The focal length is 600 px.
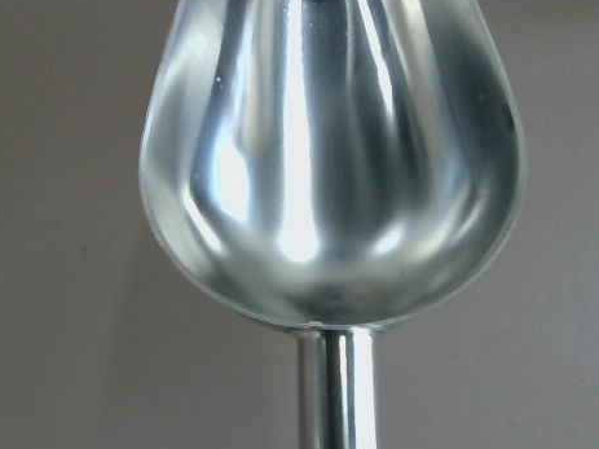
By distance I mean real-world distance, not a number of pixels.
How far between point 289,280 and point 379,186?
1.32 inches

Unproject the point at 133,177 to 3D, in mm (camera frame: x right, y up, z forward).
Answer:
(-94, 27, 338)

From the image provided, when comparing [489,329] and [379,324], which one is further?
[489,329]

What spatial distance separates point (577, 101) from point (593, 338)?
13.7cm

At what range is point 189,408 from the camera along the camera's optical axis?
0.343 metres

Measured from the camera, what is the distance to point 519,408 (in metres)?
0.350

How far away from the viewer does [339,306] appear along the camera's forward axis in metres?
0.139

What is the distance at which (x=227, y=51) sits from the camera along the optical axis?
16.1 centimetres

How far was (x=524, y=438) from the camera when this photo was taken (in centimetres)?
35.0

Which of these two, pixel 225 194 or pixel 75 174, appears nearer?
pixel 225 194

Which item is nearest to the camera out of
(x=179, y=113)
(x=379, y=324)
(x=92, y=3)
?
(x=379, y=324)

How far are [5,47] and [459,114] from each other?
0.909 feet

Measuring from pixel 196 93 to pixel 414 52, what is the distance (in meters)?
0.062

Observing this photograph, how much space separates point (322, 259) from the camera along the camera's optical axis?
14.4 cm

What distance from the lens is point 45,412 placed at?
34.0 centimetres

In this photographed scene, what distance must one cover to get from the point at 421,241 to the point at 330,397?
0.051 meters

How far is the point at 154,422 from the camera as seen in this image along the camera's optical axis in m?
0.342

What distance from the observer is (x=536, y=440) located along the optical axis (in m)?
0.350

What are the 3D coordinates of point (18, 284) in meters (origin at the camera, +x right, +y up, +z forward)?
(-0.160, -0.034, 0.337)

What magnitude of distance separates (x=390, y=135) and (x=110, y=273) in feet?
0.760

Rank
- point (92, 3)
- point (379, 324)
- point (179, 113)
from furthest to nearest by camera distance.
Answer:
point (92, 3) > point (179, 113) > point (379, 324)

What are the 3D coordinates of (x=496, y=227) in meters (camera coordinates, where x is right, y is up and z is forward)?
(0.051, -0.001, 0.157)

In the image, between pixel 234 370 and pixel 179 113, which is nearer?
pixel 179 113
